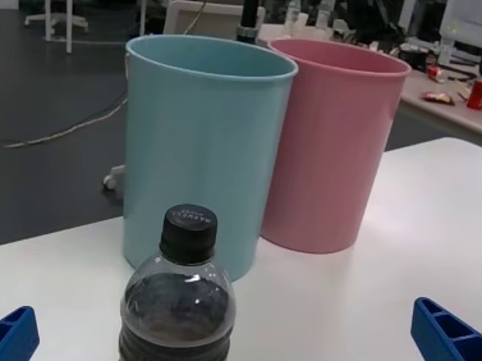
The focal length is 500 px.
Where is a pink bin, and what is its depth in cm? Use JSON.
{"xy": [339, 117], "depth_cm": 51.8}
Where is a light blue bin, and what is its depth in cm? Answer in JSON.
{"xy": [209, 123], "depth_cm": 42.8}
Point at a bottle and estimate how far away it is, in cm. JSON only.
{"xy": [179, 319], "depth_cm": 27.7}
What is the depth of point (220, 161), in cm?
44.7
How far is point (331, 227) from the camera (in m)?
0.587
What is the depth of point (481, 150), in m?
1.033
